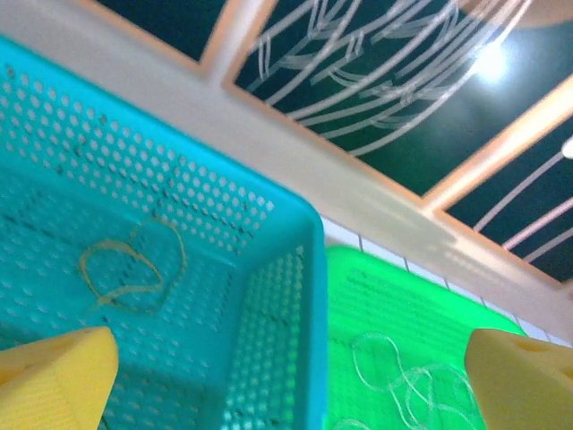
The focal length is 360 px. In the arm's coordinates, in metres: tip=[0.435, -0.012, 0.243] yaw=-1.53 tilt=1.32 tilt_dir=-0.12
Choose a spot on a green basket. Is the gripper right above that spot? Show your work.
Green basket: at (400, 329)
Going straight down, the gripper lands: below the image
Gap right in the image ≈ 0.293 m
Gap up in the image ≈ 0.182 m
Image right, in the arm's axes = (cos(yaw), sin(yaw)) = (cos(-1.53), sin(-1.53)) = (0.041, -0.999)
Image up, in the arm's axes = (-sin(yaw), cos(yaw)) = (0.999, 0.041)
Move = gap right × image right + gap up × image up = 0.293 × (0.041, -0.999) + 0.182 × (0.999, 0.041) = (0.194, -0.285) m
Target = tip + move = (0.435, -0.012) + (0.194, -0.285) = (0.629, -0.297) m
Distance to move = √(0.194² + (-0.285)²) = 0.345 m
Lined up (within 0.02 m)? 0.345 ≥ 0.02, so no
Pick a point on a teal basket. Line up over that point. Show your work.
Teal basket: at (221, 344)
Going straight down, the gripper lands: below the image
Gap right in the image ≈ 0.069 m
Gap up in the image ≈ 0.112 m
Image right, in the arm's axes = (cos(yaw), sin(yaw)) = (cos(-1.53), sin(-1.53)) = (0.041, -0.999)
Image up, in the arm's axes = (-sin(yaw), cos(yaw)) = (0.999, 0.041)
Move = gap right × image right + gap up × image up = 0.069 × (0.041, -0.999) + 0.112 × (0.999, 0.041) = (0.115, -0.064) m
Target = tip + move = (0.435, -0.012) + (0.115, -0.064) = (0.550, -0.076) m
Distance to move = √(0.115² + (-0.064)²) = 0.132 m
Lined up already (within 0.02 m)? 0.132 ≥ 0.02, so no
